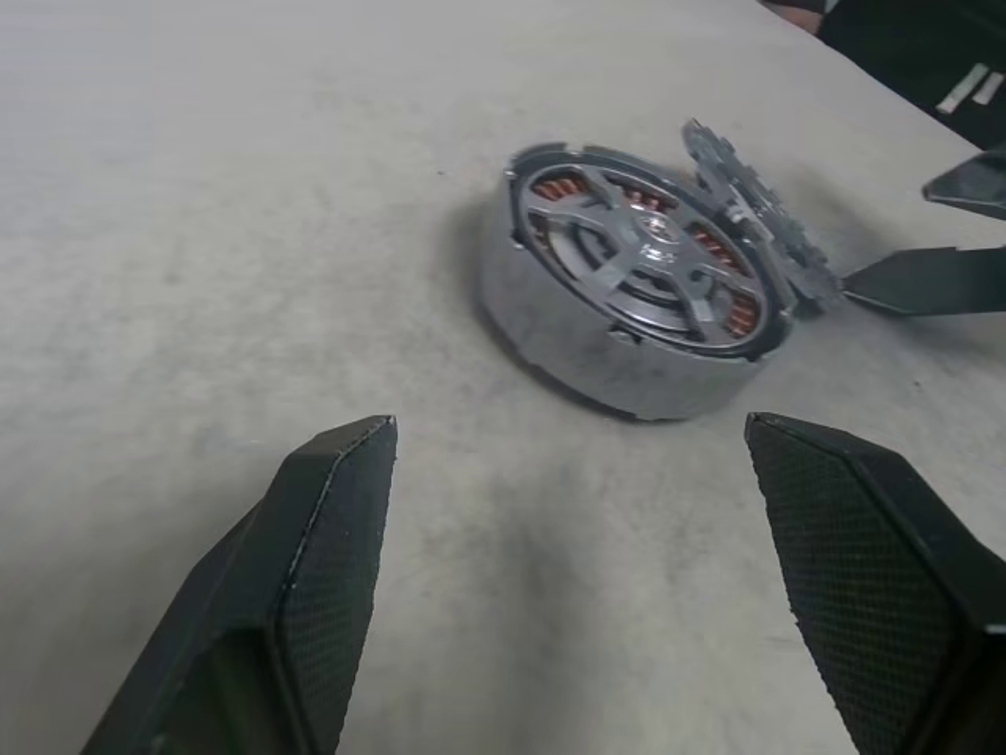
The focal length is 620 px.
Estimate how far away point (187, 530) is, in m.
0.11
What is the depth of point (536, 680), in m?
0.11
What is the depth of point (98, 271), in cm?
13.4
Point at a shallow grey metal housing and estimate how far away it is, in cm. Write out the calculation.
Location: (623, 283)
Edges: (489, 222), (775, 349)
Apparent span = sqrt((775 - 489)^2 + (349 - 222)^2) = 313 px
True span ≈ 8.3 cm
Distance from the camera = focal length * true span / apparent span = 620 * 8.3 / 313 = 16.4 cm
